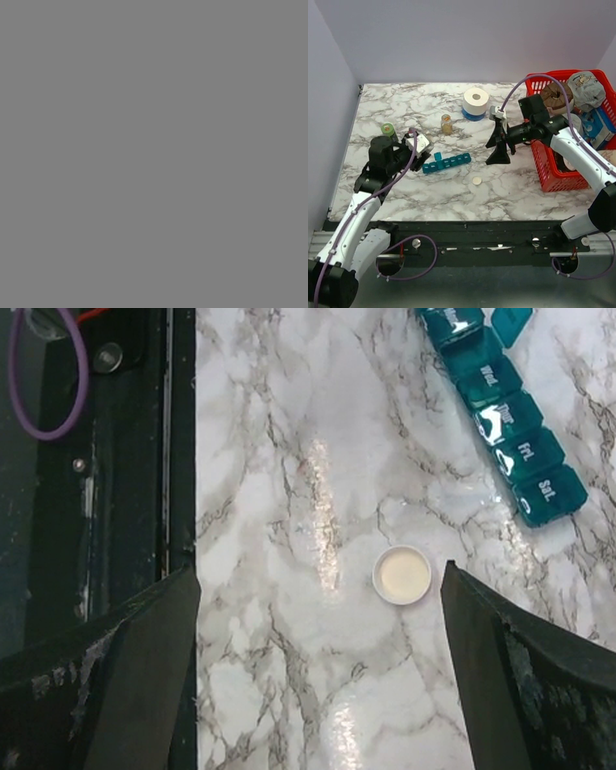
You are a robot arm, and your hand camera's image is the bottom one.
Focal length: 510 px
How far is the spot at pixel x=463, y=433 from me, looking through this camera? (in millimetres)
approximately 355 millimetres

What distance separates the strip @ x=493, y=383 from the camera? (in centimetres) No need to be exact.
approximately 33 centimetres

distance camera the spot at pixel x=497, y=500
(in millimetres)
approximately 339 millimetres

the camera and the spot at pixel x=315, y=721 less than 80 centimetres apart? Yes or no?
yes

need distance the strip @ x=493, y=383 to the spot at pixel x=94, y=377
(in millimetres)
approximately 353 millimetres

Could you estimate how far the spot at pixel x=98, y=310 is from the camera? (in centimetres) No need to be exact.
approximately 47 centimetres

